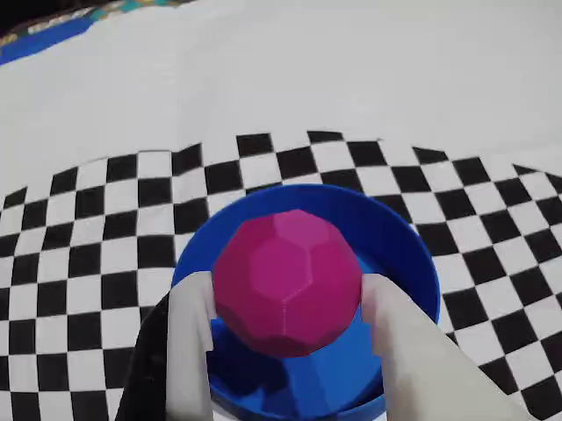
### Tell me how far into the scene the surface at 27,123 sits, measured from the camera.
29.3 cm.

### What distance is the surface at 383,52 from the camera at?
33.5 cm.

### Say whether the surface at 218,181 is located less than 10 cm from the camera that shot this.
No.

### which is deeper the surface at 308,333 or the surface at 21,89
The surface at 21,89.

### Compare the depth of the surface at 64,396 and the surface at 443,110. Which is farther?
The surface at 443,110.

